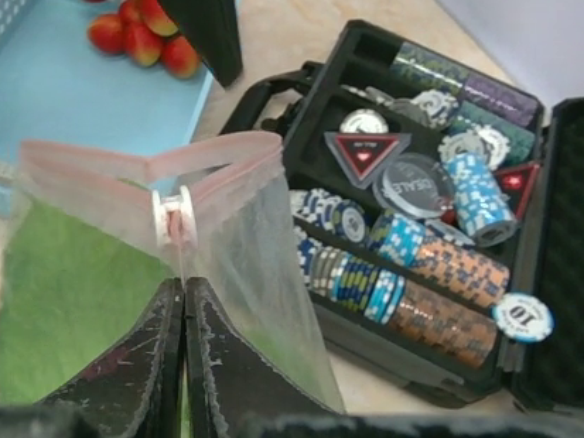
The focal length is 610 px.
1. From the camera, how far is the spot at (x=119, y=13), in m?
0.562
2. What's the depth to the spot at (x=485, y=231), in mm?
496
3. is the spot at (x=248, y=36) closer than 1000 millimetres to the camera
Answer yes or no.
Yes
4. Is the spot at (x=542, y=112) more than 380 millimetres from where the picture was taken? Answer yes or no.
Yes
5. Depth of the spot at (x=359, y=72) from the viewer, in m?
0.592
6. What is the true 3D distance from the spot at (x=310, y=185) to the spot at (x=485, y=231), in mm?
138
